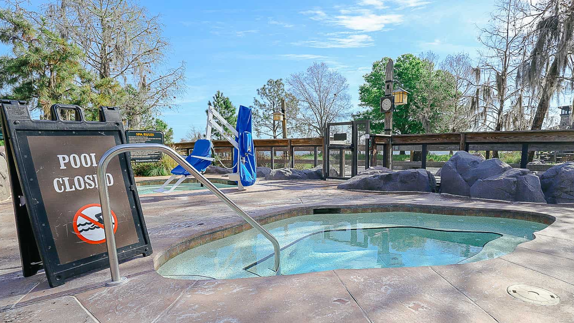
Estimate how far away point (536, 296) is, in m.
1.83
